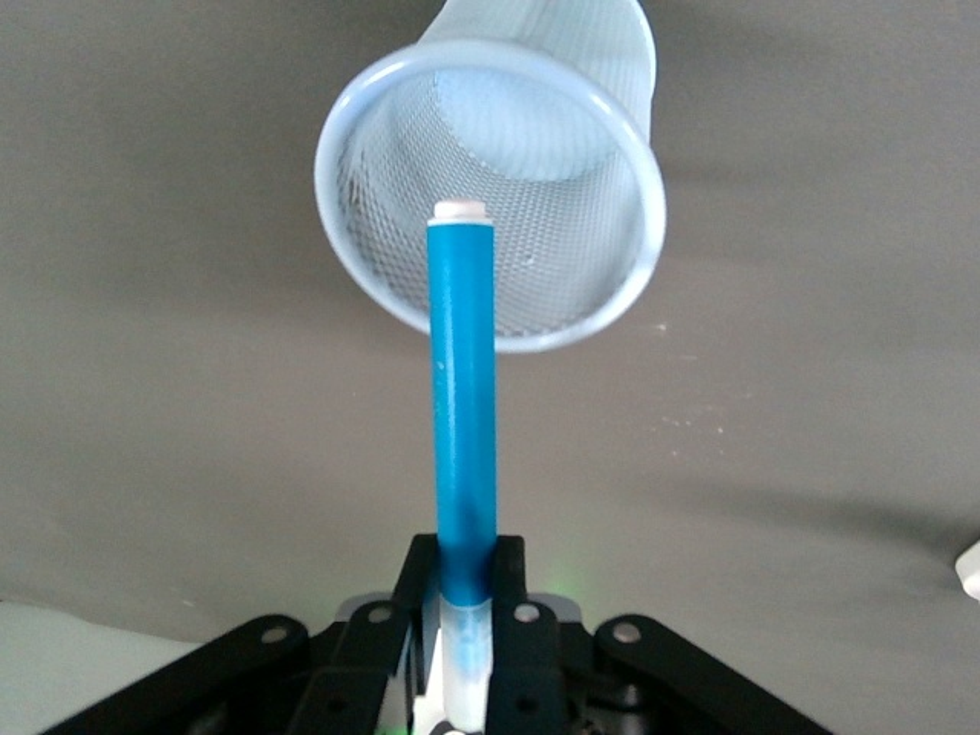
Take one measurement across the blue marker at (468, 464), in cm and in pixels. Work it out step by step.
Real size ≈ 1.4 cm
Endpoints: (436, 465), (495, 464)
Size in pixels = √((495 − 436)² + (465 − 464)²) = 59 px
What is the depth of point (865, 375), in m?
0.29
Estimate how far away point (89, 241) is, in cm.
32.1
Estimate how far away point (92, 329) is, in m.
0.38
